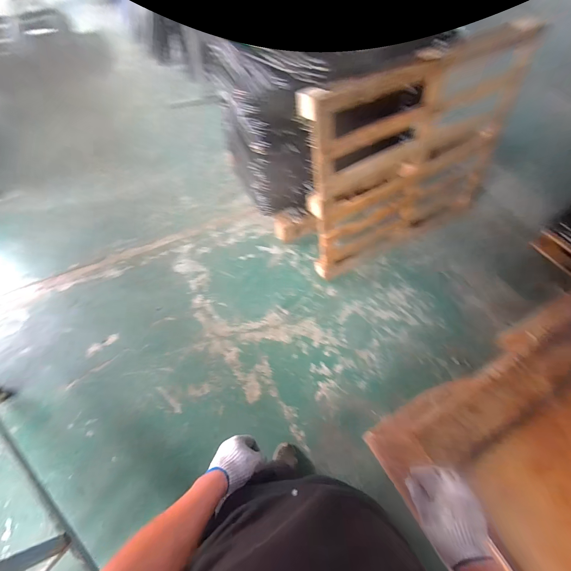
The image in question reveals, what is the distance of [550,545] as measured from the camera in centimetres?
55.6

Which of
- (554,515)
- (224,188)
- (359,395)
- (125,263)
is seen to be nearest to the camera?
(554,515)

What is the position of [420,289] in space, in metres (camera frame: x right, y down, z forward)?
(0.839, 0.027, 1.708)

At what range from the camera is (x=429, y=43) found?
41.42 inches

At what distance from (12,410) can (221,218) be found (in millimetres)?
1545

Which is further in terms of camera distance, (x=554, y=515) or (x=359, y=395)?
(x=359, y=395)

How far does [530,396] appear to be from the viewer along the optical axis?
26.25 inches

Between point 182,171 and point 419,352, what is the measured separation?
7.274ft

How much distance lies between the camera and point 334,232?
5.322 ft

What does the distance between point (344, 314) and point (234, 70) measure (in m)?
1.360

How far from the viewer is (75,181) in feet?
6.743

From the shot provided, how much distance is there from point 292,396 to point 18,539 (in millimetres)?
1299

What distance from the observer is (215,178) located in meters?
2.424

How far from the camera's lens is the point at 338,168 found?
135.4cm

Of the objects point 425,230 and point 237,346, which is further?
point 425,230

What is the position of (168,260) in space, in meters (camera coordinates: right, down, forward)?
(-0.770, -0.163, 1.803)

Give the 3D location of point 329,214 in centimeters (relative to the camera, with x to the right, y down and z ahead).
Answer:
(24.8, -40.1, 155.3)

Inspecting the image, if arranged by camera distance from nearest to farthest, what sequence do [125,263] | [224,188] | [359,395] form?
[359,395] < [125,263] < [224,188]

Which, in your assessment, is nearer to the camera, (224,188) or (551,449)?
(551,449)

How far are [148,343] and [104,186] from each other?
4.394 ft

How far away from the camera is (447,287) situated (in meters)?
1.849

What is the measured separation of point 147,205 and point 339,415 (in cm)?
187.4

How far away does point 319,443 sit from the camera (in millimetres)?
1370
